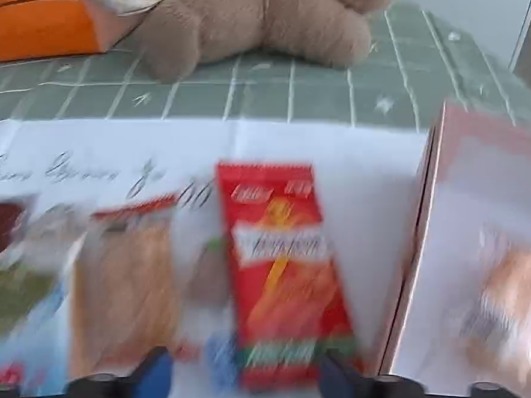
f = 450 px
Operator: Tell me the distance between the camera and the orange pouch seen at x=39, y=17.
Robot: 36.2 cm
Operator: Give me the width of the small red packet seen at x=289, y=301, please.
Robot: 5.7 cm
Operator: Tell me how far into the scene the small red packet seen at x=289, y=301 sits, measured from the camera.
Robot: 22.9 cm
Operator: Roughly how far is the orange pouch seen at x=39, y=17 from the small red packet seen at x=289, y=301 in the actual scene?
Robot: 36.3 cm
